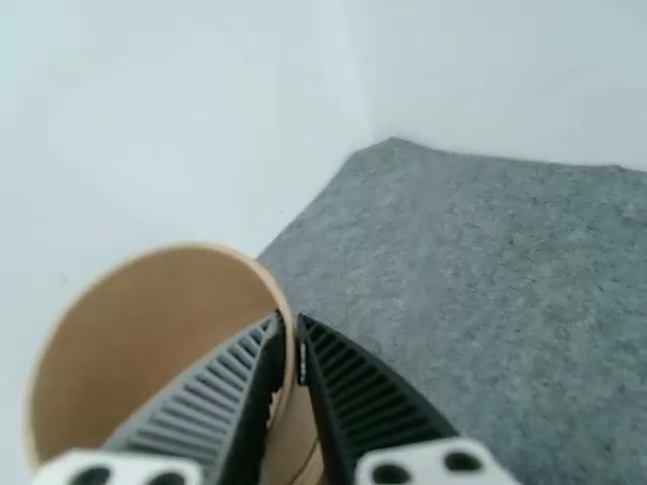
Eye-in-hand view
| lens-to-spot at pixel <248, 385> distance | 9.7 centimetres. |
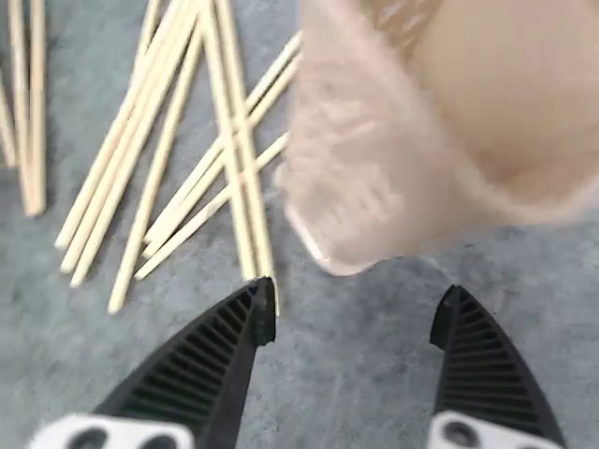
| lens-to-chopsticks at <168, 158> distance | 23.1 centimetres. |
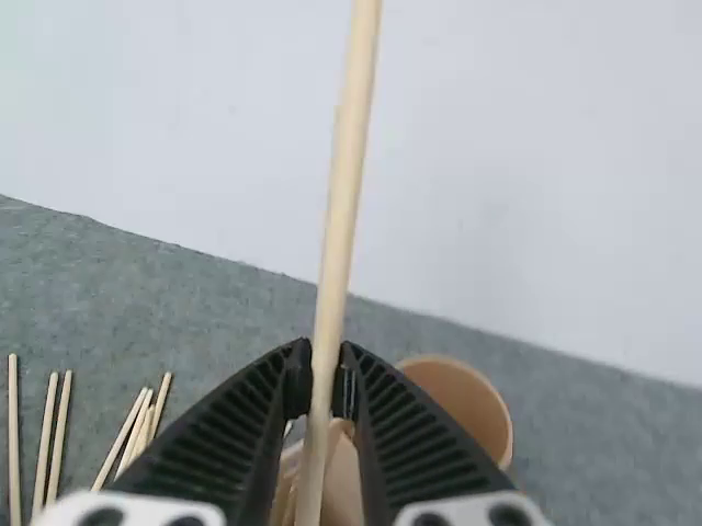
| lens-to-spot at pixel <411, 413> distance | 10.1 centimetres. |
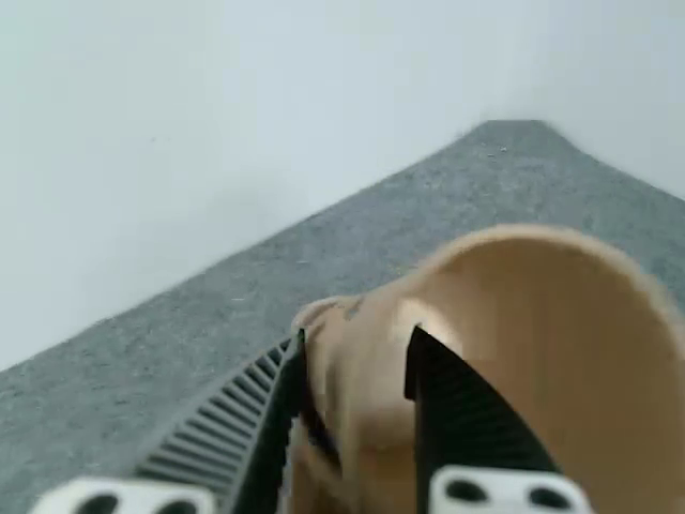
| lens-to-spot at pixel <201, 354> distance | 35.6 centimetres. |
